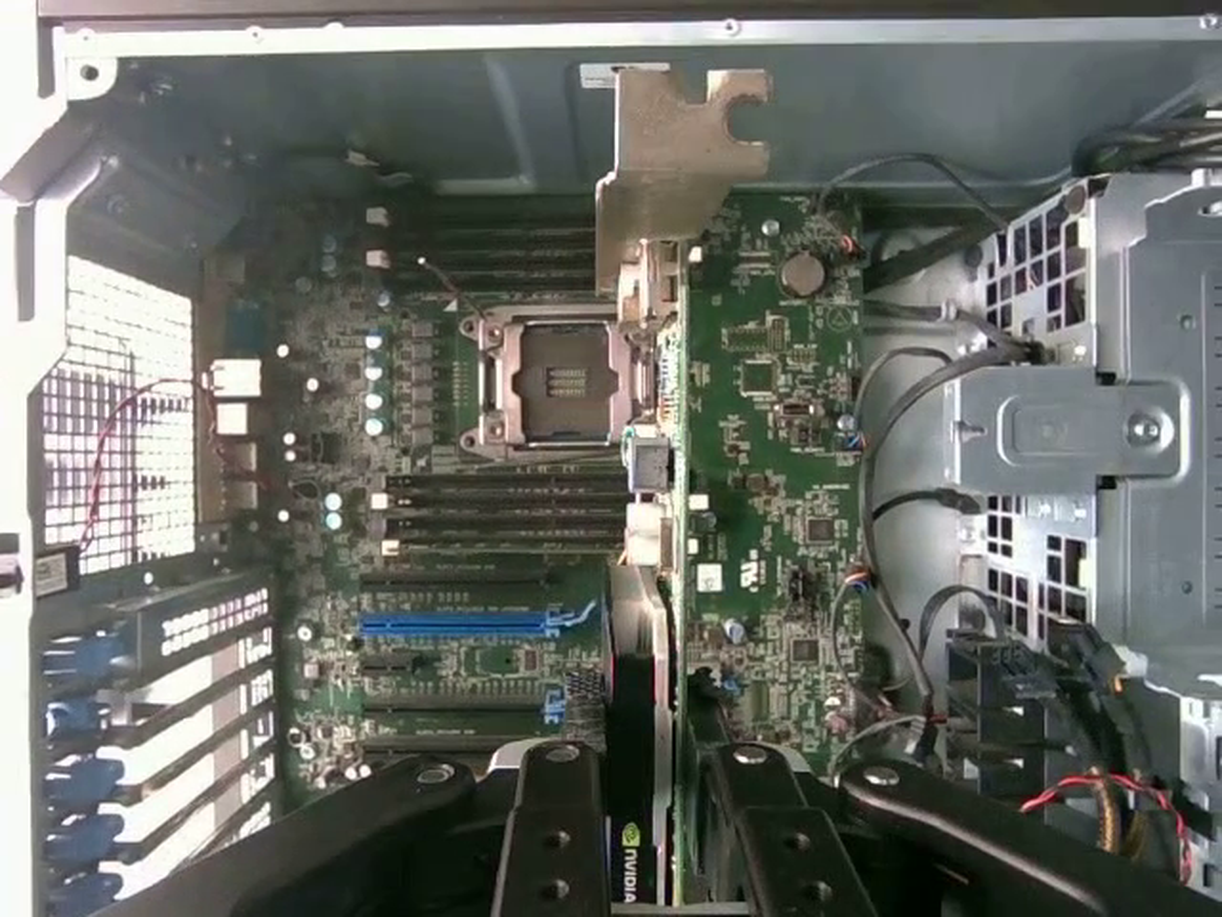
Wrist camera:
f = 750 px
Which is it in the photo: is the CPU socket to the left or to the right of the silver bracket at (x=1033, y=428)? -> Left
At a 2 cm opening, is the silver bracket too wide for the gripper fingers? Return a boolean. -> True
